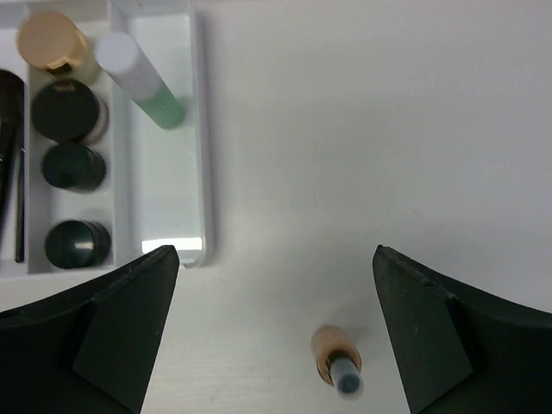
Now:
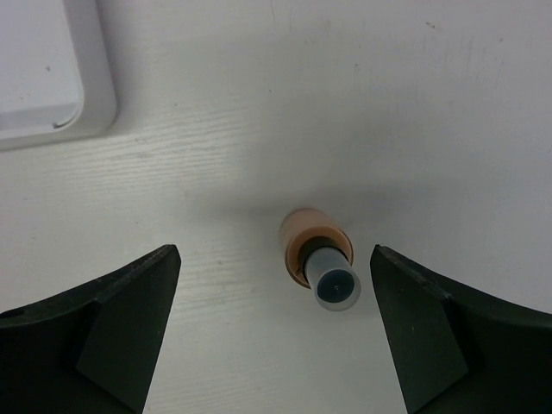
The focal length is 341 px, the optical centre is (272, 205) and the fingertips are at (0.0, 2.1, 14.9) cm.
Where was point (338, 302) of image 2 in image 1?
[351, 393]
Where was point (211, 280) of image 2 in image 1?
[260, 374]
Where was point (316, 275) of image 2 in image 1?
[337, 375]
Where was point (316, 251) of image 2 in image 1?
[337, 359]
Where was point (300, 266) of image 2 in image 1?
[326, 369]
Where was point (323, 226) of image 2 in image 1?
[344, 343]
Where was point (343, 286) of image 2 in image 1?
[354, 384]
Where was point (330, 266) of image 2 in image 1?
[346, 370]
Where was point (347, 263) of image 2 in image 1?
[356, 370]
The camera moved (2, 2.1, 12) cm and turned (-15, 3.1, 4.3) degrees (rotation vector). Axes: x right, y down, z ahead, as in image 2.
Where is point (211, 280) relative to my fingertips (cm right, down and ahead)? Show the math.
Same point in image 1: (260, 374)
Lens distortion: small
Corrected for the turn = (260, 374) rotated by (15, -3.1, -4.3) degrees = (252, 275)
Parallax in x = 252 − 211 = 41 px
Pixels from centre = 252 − 272 = -20 px
Depth = (focal length × move right − pixels from centre × move ahead) / parallax = (341 × 2 − (-20) × 12) / 41 = (682 − (-240)) / 41 = 922 / 41 = 22.5 cm
Right of the camera = (x − centre x) × depth / focal length = (211 − 272) × 22.5 / 341 = -4.0 cm
Down from the camera = (y − centre y) × depth / focal length = (280 − 205) × 22.5 / 341 = 4.9 cm
Offset = (right, down, depth) − fingertips = (-4.0, 4.9, 22.5) − (0.0, 2.1, 14.9) = (-4.0, 2.8, 7.6) cm
Between the fingers? no
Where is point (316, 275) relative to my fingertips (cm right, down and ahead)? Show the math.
Same point in image 1: (337, 375)
Lens distortion: small
Corrected for the turn = (337, 375) rotated by (15, -3.1, -4.3) degrees = (321, 269)
Parallax in y = 269 − 275 = -6 px, too small to triangulate
Depth by eye ≈ 14.0 cm
Right of the camera = (x − centre x) × depth / focal length = (316 − 272) × 14.0 / 341 = 1.8 cm
Down from the camera = (y − centre y) × depth / focal length = (275 − 205) × 14.0 / 341 = 2.9 cm
Offset = (right, down, depth) − fingertips = (1.8, 2.9, 14.0) − (0.0, 2.1, 14.9) = (1.8, 0.8, -0.9) cm
Between the fingers? yes
